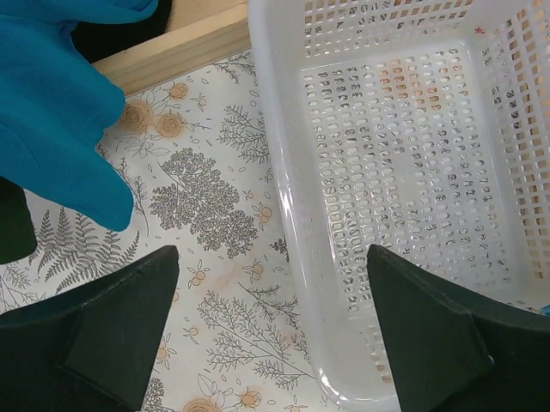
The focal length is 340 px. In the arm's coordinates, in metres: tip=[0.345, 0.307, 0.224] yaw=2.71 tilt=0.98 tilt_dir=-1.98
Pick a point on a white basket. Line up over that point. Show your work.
White basket: at (407, 106)
Spot straight below the gripper: (281, 248)
Gap right in the image ~ 0.136 m
Gap up in the image ~ 0.150 m
Image right, in the arm's axes = (cos(yaw), sin(yaw)) = (cos(2.71), sin(2.71)) = (-0.908, 0.418)
Image up, in the arm's axes = (-sin(yaw), cos(yaw)) = (-0.418, -0.908)
Move = gap right * image right + gap up * image up = 0.136 * (-0.908, 0.418) + 0.150 * (-0.418, -0.908) = (-0.186, -0.079) m
Goal = tip + move = (0.345, 0.307) + (-0.186, -0.079) = (0.159, 0.228) m
Length of the move = sqrt((-0.186)**2 + (-0.079)**2) = 0.202 m
Lined up before moving (within 0.02 m)? 0.202 >= 0.02, so no
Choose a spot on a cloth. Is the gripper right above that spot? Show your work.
Cloth: at (58, 103)
Spot straight below the gripper: (281, 248)
Gap right in the image ~ -0.157 m
Gap up in the image ~ 0.105 m
Image right, in the arm's axes = (cos(yaw), sin(yaw)) = (cos(2.71), sin(2.71)) = (-0.908, 0.418)
Image up, in the arm's axes = (-sin(yaw), cos(yaw)) = (-0.418, -0.908)
Move = gap right * image right + gap up * image up = -0.157 * (-0.908, 0.418) + 0.105 * (-0.418, -0.908) = (0.099, -0.161) m
Goal = tip + move = (0.345, 0.307) + (0.099, -0.161) = (0.444, 0.146) m
Length of the move = sqrt(0.099**2 + (-0.161)**2) = 0.189 m
Lined up (within 0.02 m)? 0.189 >= 0.02, so no
